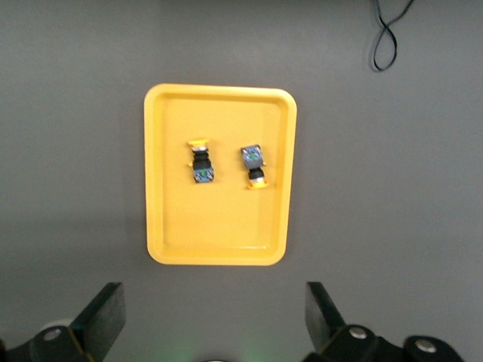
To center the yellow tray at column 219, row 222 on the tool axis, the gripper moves 0.4 cm left and 6.8 cm down.
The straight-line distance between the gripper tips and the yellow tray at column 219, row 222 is 44.9 cm.
